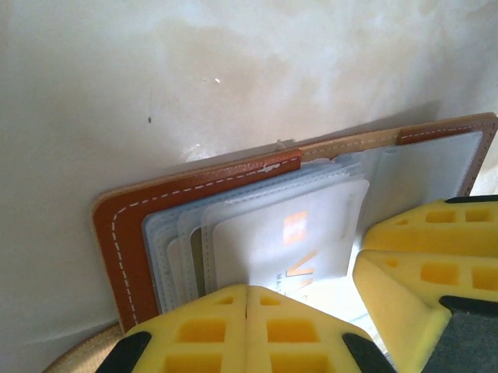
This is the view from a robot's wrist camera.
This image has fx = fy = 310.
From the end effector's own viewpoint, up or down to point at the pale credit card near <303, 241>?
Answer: Up, toward the pale credit card near <303, 241>.
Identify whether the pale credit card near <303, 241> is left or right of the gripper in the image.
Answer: Right, judging by the image.
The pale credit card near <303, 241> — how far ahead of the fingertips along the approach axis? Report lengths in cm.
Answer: I'd say 1.1 cm.
